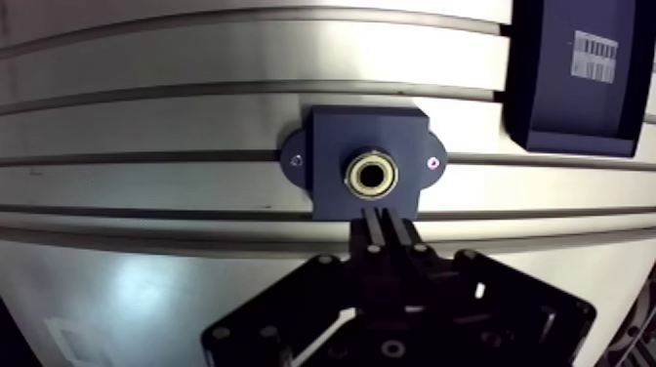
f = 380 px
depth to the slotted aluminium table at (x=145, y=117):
25 centimeters.
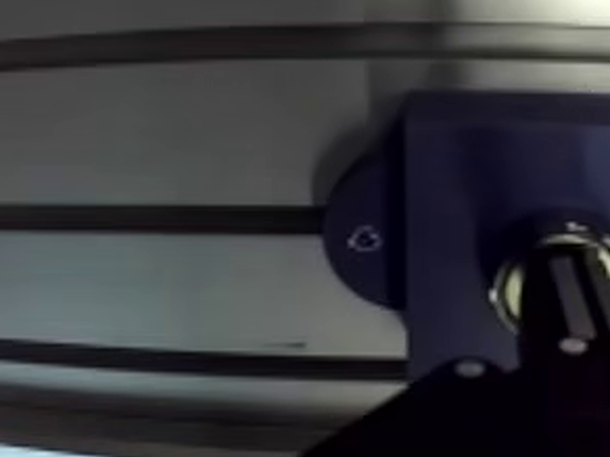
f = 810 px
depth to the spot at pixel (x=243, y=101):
21 centimeters.
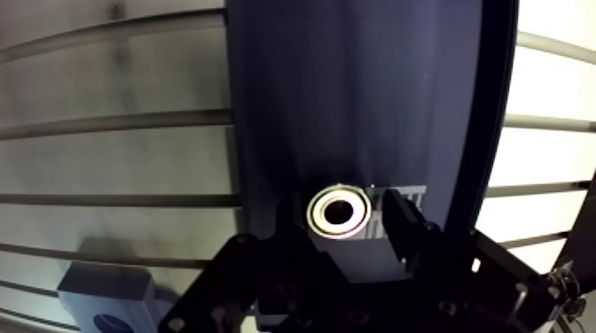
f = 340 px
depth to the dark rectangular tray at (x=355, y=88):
16 centimeters.
